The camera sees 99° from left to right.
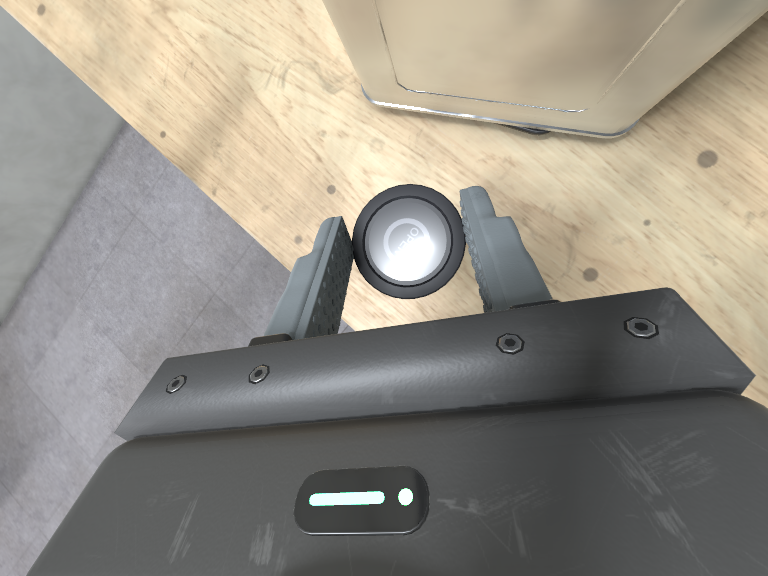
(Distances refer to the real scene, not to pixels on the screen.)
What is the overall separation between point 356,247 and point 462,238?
0.160 feet

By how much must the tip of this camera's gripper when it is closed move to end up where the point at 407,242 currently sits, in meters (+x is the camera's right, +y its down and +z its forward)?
(0.002, 0.009, 0.001)

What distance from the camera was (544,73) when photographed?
0.200 meters

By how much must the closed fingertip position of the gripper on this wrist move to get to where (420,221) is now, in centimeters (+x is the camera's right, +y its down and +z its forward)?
(0.8, 0.0, -0.1)

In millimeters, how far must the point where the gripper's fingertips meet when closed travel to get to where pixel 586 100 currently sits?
171

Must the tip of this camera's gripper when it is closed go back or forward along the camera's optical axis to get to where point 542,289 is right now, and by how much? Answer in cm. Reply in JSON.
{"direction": "back", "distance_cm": 6.6}

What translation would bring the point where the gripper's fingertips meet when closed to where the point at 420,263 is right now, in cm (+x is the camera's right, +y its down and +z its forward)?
(0.8, 1.9, 0.0)

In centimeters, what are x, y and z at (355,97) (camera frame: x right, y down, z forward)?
(-2.7, -18.3, 31.4)

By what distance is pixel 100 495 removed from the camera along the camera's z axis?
5.6 centimetres

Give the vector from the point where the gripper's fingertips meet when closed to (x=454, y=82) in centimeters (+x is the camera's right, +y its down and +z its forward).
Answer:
(4.1, -11.6, 8.2)

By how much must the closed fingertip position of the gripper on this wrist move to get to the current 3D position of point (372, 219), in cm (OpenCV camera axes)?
(-1.4, -0.2, 0.4)

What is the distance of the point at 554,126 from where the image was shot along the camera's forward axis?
259 mm

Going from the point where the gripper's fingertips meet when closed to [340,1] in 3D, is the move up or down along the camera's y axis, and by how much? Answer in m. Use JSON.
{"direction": "up", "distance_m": 0.128}

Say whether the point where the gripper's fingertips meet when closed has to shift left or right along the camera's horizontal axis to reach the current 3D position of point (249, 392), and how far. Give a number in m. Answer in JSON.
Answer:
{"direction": "left", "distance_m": 0.036}

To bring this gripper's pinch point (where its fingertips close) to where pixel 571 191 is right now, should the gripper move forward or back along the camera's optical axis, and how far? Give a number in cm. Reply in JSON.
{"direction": "forward", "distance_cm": 13.0}

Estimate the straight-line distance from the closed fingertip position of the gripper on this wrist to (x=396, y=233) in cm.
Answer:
0.6

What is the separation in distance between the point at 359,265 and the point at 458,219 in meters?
0.050

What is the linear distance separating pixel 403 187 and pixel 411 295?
49 mm

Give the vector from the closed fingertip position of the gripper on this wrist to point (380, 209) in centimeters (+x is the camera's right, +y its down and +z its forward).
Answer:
(-1.0, -0.6, 0.3)

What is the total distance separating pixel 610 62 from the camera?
17.9cm
